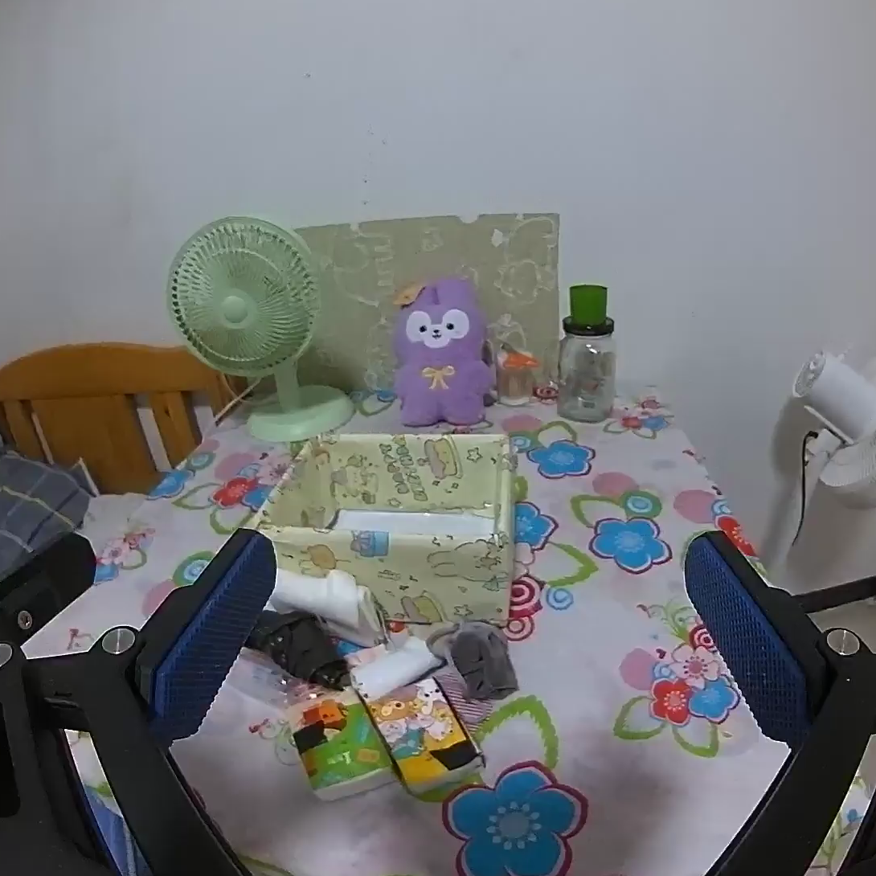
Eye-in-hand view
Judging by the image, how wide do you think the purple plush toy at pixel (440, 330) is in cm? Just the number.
12.8

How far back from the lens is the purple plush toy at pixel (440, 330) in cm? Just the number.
71.0

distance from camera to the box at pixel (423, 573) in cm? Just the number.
34.5

